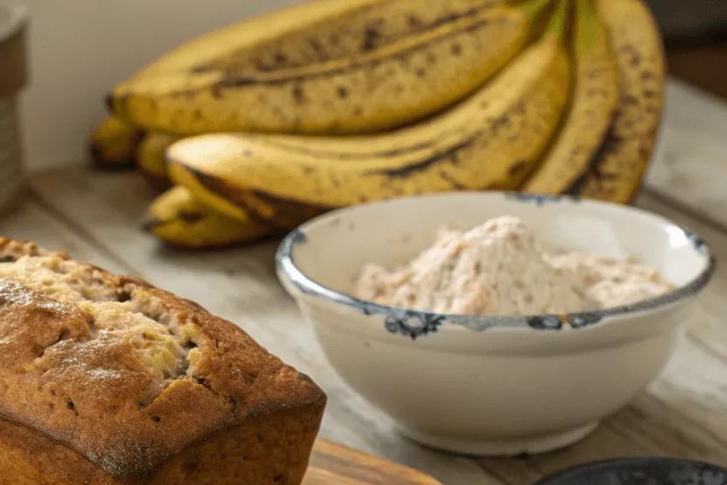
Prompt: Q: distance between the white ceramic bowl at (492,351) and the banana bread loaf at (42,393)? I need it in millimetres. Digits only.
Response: 177

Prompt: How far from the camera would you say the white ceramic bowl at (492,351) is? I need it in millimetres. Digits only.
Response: 735

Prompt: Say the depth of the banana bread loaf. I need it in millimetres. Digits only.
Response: 677

